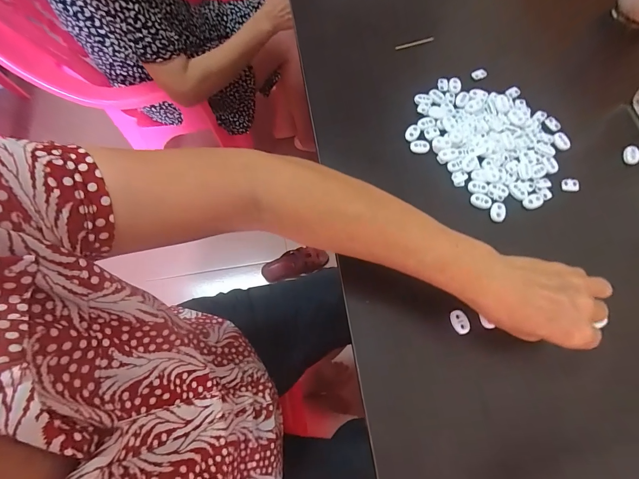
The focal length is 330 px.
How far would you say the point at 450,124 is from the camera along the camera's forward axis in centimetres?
40.0

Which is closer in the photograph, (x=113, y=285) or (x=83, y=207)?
(x=83, y=207)

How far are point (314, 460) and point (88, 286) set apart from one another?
1.375 feet

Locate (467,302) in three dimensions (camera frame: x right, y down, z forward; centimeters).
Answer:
(12.0, 5.1, 26.6)

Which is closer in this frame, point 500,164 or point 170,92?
point 500,164

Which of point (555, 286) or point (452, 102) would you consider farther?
point (452, 102)

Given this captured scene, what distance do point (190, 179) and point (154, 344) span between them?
0.13 m

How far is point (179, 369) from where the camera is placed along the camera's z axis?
27.3 centimetres

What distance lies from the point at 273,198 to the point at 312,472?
414 mm

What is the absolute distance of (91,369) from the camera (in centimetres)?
21.2

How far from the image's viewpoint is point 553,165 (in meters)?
0.39

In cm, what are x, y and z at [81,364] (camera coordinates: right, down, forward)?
(-14.8, 7.8, 20.4)

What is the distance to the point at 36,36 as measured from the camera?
0.80m

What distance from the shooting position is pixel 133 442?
0.717 feet

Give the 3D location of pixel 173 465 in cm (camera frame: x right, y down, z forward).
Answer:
(-10.4, 16.0, 23.3)

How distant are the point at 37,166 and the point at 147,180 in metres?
0.06

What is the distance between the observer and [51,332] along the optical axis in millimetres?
187

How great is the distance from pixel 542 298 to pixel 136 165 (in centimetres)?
32.0

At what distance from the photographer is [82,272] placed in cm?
19.8

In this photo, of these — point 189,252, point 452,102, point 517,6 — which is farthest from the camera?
point 189,252

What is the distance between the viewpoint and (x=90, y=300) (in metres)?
0.21

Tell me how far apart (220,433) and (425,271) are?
8.72 inches

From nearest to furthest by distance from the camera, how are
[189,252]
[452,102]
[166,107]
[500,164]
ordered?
1. [500,164]
2. [452,102]
3. [166,107]
4. [189,252]
